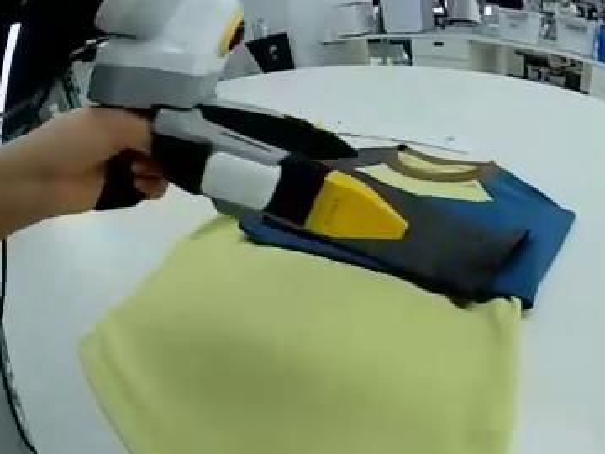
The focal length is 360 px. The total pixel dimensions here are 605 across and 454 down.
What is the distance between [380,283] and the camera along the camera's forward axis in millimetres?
265

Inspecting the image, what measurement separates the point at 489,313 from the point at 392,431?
108 millimetres

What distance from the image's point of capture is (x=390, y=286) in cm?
25.9

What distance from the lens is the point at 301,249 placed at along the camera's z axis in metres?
0.32

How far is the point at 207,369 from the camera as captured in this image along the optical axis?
0.24m

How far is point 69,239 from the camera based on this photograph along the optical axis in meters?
0.55

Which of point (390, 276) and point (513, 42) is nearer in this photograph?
point (390, 276)

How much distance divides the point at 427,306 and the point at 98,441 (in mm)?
274

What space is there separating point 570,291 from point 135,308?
38.8 centimetres

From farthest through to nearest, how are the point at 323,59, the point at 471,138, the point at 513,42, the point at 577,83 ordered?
the point at 577,83 → the point at 323,59 → the point at 513,42 → the point at 471,138

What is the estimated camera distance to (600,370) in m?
0.15

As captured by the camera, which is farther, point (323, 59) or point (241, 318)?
point (323, 59)

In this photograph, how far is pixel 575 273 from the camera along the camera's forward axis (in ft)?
0.74

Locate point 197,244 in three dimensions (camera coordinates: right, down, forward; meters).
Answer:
(-0.114, 0.015, 0.377)

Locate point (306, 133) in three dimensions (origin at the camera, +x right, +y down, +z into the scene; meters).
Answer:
(0.001, -0.062, 0.229)

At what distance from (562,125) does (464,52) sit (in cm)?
181.5

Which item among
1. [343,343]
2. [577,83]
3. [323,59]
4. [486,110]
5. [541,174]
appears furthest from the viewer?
[577,83]

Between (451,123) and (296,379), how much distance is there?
18.91 inches

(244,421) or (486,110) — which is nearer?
(244,421)

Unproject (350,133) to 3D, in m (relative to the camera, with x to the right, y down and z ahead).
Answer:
(0.070, -0.151, 0.551)

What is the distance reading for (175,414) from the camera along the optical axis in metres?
0.21

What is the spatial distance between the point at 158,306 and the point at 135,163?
16.9 cm

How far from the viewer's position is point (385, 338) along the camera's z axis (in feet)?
0.72
